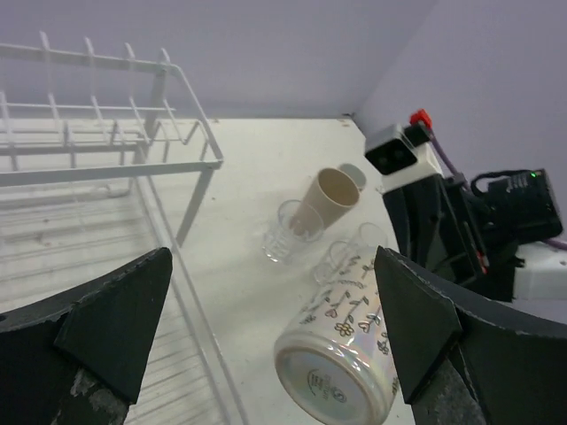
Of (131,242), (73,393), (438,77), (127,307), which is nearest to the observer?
(73,393)

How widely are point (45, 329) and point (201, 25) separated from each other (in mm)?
655

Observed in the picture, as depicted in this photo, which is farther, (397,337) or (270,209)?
(270,209)

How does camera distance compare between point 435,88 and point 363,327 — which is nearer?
point 363,327

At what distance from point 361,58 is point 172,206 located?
2.020 feet

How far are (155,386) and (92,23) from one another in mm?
533

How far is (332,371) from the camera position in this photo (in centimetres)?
21.9

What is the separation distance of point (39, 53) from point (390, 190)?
1.215ft

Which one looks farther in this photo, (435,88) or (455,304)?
(435,88)

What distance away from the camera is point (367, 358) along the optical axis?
0.706 ft

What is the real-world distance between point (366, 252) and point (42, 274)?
41.0 cm

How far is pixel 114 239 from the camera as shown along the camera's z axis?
1.669ft

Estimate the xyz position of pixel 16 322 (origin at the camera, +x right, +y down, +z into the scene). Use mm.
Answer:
(-56, 22, 70)

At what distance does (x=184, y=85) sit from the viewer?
1.324 feet

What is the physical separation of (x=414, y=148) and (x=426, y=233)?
0.285 feet

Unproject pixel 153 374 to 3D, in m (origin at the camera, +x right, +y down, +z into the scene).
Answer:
(-0.170, 0.201, 0.430)

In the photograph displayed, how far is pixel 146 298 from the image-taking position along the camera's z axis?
122 mm

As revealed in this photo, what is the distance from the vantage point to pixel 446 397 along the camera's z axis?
0.09m

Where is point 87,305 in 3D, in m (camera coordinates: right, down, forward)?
(-0.050, 0.022, 0.084)

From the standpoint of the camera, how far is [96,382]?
0.09m

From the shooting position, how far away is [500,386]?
0.07 meters

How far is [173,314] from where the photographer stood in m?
0.48

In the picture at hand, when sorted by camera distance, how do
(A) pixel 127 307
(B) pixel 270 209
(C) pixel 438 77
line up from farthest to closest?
(C) pixel 438 77 → (B) pixel 270 209 → (A) pixel 127 307
